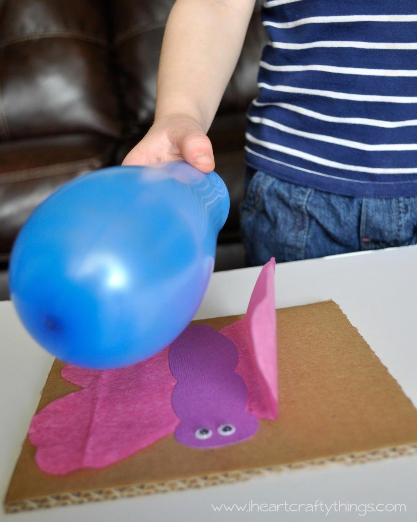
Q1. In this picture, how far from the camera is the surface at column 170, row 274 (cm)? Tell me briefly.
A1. 62.5 cm.

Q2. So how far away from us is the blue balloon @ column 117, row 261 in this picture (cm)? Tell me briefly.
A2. I'd say 59.5 cm.

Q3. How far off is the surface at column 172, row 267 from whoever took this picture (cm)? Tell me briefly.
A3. Around 62.5 cm.

